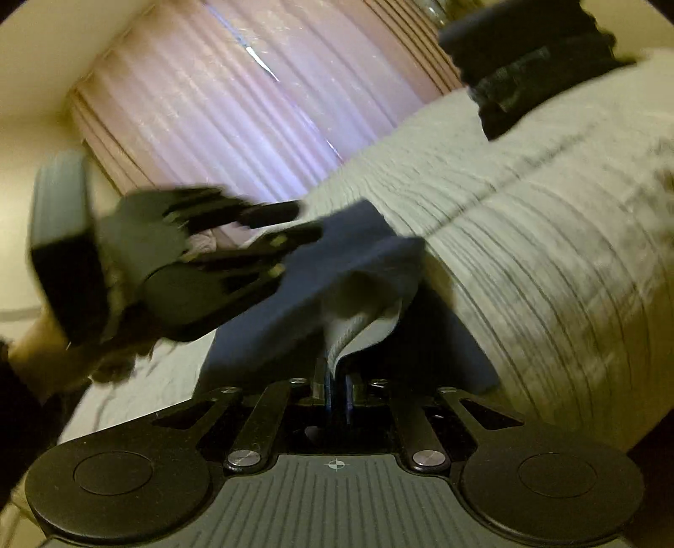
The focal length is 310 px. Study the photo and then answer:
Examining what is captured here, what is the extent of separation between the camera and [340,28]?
162.4cm

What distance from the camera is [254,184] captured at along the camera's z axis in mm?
2003

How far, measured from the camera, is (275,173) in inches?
78.56

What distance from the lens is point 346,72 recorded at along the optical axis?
1.779 m

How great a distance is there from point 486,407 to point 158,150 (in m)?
2.464

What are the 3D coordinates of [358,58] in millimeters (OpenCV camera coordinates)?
(131, -1654, 1738)

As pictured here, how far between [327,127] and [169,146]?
115.1 cm

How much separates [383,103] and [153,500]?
2.323 meters

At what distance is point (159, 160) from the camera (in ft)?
6.080

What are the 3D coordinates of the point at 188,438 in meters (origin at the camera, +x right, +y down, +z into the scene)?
(-0.035, 0.033, 0.061)

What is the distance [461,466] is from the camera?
0.057m

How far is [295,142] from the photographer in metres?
1.940

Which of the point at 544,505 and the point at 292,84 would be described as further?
the point at 292,84

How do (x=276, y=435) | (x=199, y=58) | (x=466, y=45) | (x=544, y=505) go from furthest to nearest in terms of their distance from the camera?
(x=199, y=58), (x=466, y=45), (x=276, y=435), (x=544, y=505)

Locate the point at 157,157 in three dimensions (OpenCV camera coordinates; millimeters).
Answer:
(-1327, -1001, 1842)

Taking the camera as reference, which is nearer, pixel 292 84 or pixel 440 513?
pixel 440 513

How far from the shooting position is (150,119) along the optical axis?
67.72 inches

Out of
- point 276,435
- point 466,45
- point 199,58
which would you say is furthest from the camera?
point 199,58

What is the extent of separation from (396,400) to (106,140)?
9.014 feet

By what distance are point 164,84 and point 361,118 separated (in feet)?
4.856

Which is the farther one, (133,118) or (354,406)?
(133,118)

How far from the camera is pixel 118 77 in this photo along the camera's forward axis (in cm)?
151.3

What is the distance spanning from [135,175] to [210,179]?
2.107ft
